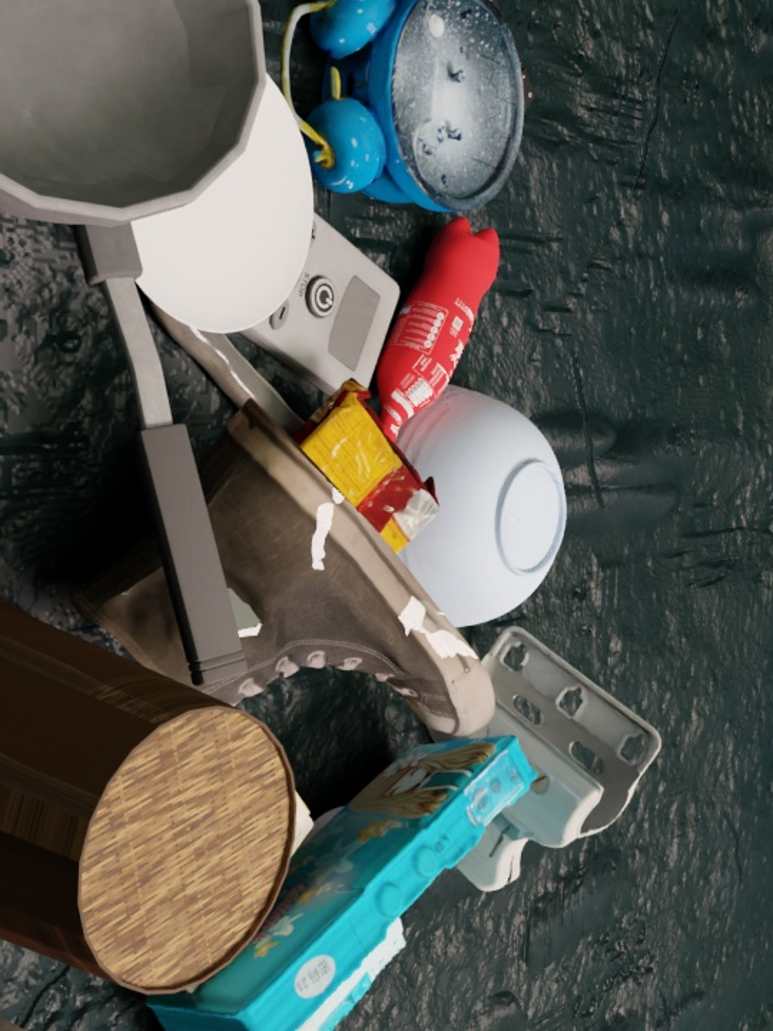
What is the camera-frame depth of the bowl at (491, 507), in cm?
77.3
